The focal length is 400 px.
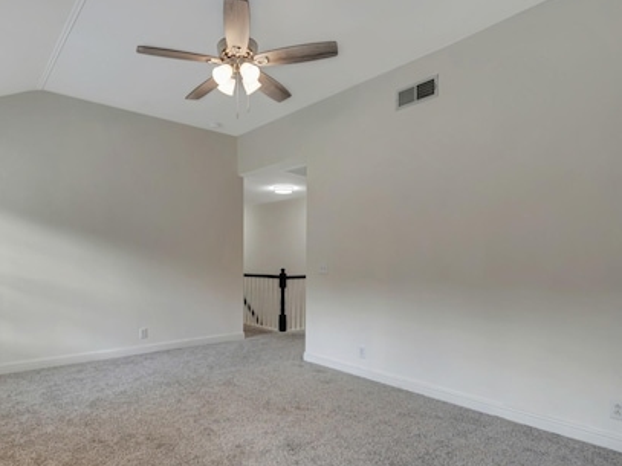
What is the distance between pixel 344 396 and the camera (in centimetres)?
355

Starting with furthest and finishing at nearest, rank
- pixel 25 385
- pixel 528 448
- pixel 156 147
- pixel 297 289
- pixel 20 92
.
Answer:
pixel 297 289, pixel 156 147, pixel 20 92, pixel 25 385, pixel 528 448

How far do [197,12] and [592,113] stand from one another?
9.07ft

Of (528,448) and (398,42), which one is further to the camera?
(398,42)

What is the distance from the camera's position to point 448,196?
12.1 feet

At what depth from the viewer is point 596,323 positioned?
2933 mm

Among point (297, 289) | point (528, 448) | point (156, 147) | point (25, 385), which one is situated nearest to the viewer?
point (528, 448)

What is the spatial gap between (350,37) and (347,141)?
1.13m

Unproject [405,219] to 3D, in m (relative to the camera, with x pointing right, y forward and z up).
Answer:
(0.83, 3.94, 0.11)

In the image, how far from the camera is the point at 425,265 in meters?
3.77

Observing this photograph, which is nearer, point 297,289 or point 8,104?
point 8,104

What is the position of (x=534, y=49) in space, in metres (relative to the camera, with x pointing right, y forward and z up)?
(1.53, 3.28, 1.28)

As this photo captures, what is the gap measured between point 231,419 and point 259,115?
3.62 m

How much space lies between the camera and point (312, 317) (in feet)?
15.2

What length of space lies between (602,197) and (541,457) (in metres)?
1.68

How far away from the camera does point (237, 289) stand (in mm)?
5753

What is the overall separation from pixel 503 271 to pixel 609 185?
824 millimetres

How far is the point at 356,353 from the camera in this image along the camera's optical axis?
13.8 feet

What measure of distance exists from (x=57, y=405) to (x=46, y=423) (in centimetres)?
38

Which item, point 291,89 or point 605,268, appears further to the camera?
point 291,89

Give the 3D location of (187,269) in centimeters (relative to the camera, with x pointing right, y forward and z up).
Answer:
(-169, 522, -50)

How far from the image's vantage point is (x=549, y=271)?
3.14 m

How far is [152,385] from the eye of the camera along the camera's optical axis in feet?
11.7
